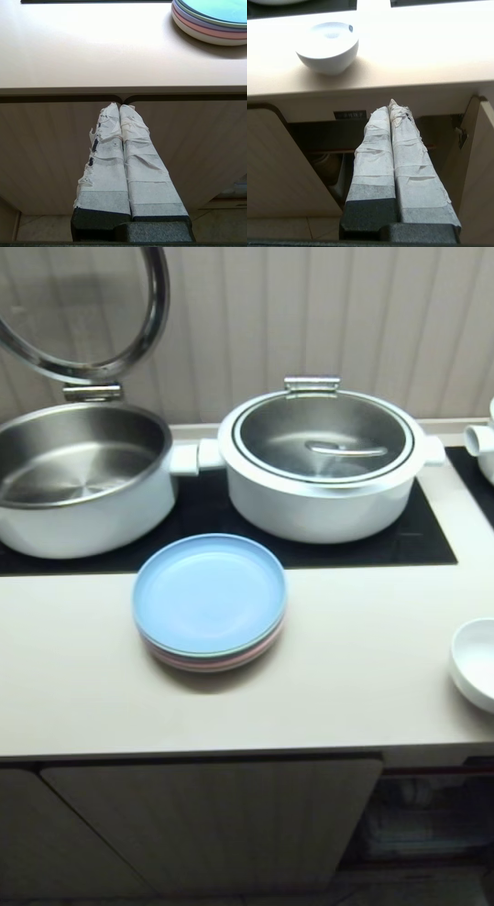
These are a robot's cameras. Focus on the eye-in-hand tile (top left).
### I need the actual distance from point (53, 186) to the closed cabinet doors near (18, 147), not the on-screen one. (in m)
0.278 m

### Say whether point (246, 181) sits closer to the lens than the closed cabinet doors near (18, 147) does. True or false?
false

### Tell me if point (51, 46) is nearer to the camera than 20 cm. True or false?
false

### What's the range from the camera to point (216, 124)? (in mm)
487 mm

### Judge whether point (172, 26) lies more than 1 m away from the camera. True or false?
false

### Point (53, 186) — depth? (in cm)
73.1 cm

